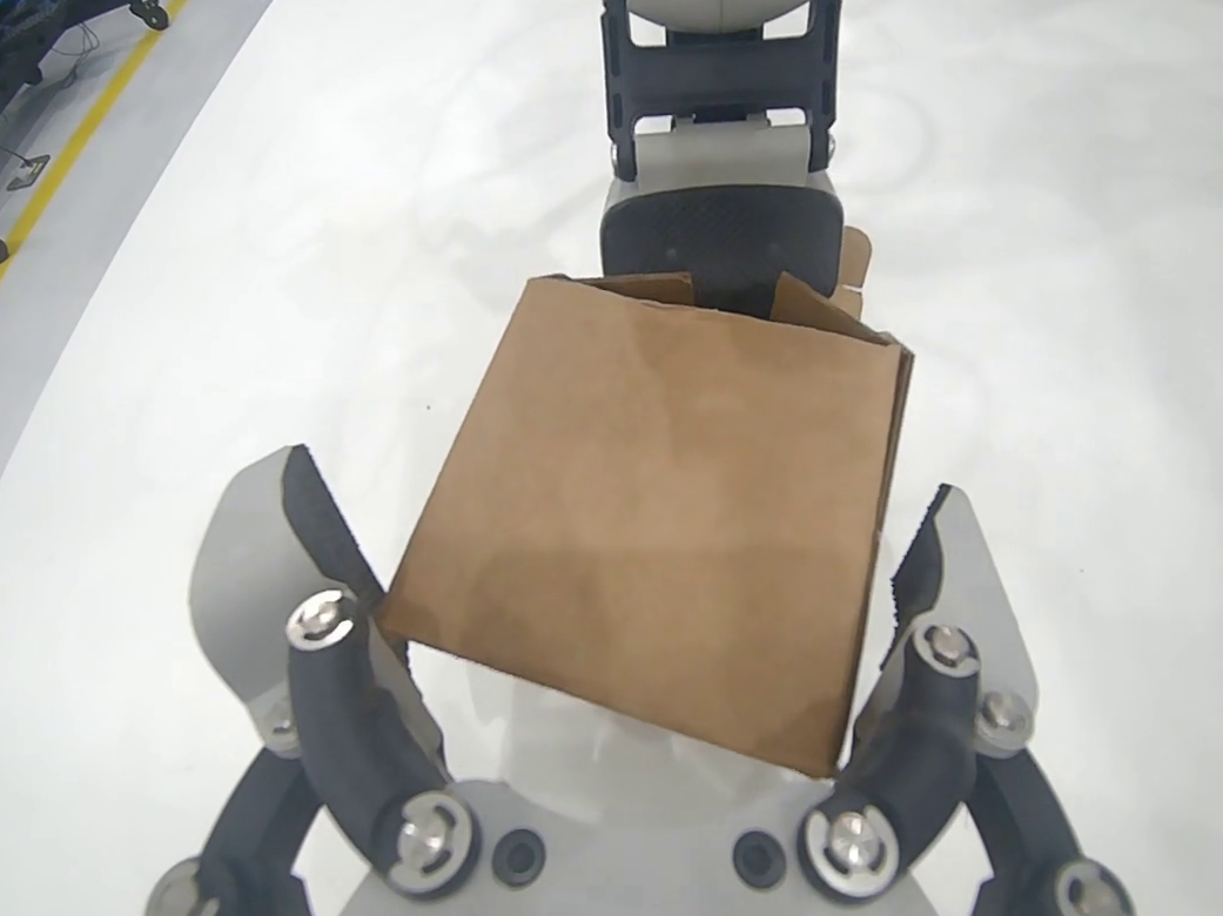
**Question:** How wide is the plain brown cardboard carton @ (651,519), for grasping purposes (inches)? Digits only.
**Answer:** 3.2

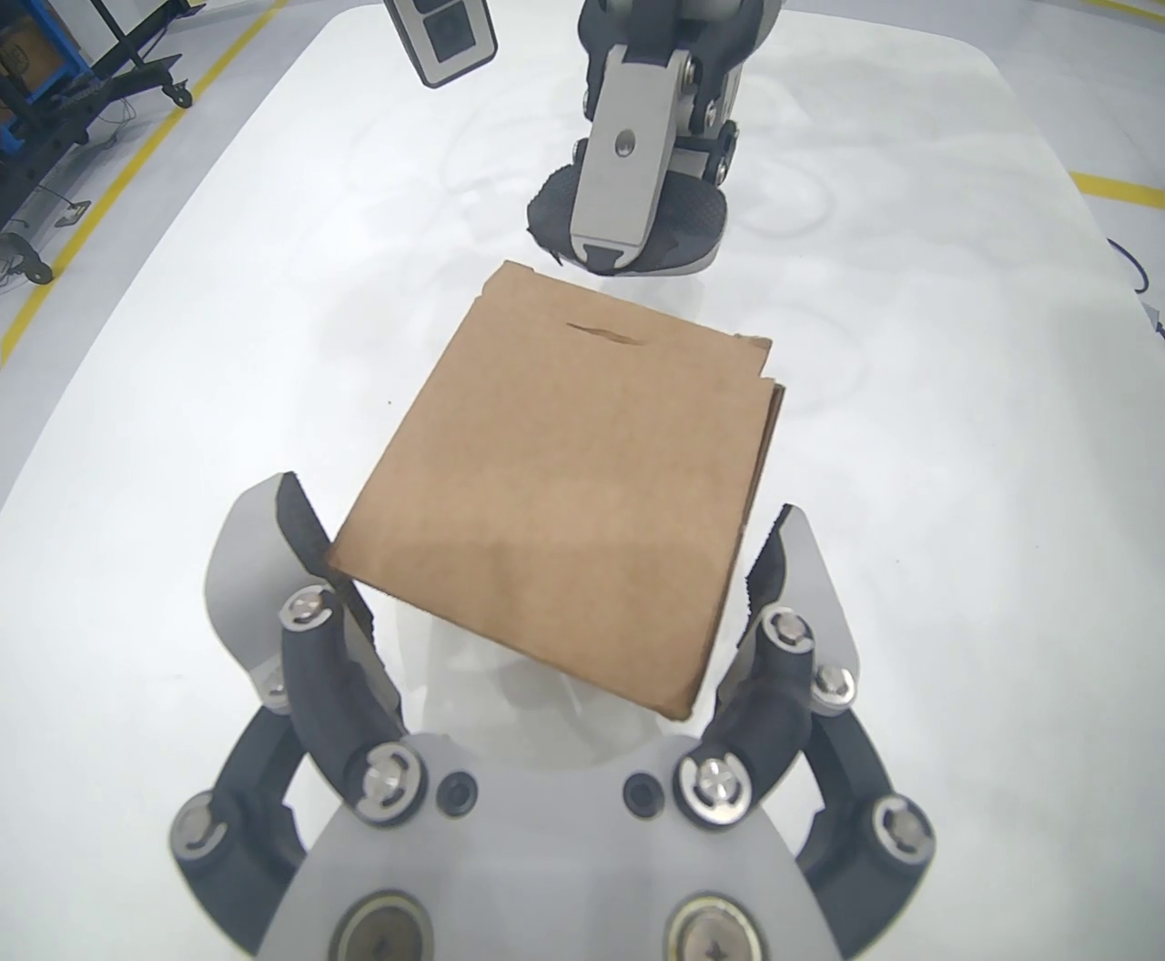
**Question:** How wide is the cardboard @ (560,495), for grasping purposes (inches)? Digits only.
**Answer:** 3.3

